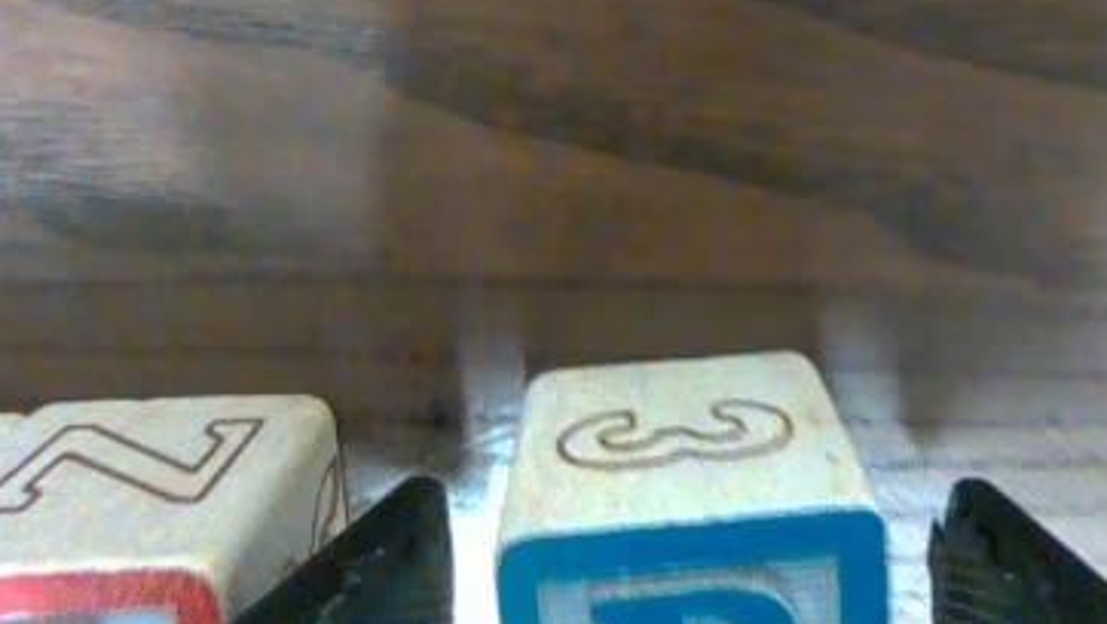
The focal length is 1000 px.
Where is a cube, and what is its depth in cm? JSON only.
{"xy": [689, 555], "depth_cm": 7.4}
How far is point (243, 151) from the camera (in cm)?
9.5
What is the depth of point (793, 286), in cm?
10.2
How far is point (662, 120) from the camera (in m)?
0.10
